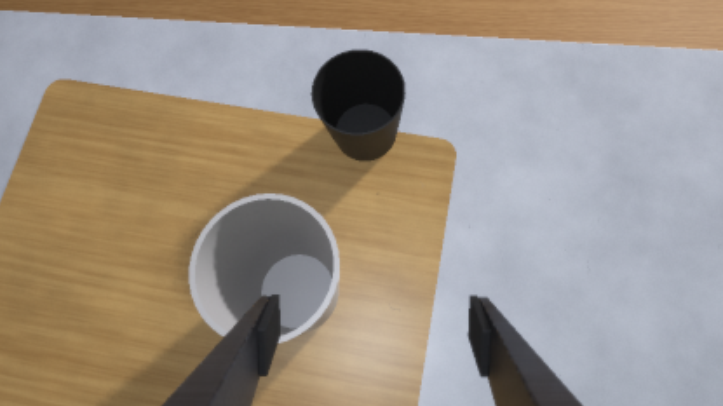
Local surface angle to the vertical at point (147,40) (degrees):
90 deg
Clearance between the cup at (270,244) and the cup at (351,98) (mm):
57 millimeters
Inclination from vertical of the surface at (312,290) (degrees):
90 deg
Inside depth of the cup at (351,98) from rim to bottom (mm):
67 millimeters
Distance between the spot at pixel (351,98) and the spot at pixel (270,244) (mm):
121 millimeters
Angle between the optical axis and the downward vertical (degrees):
16 deg
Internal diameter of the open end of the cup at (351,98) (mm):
56 millimeters
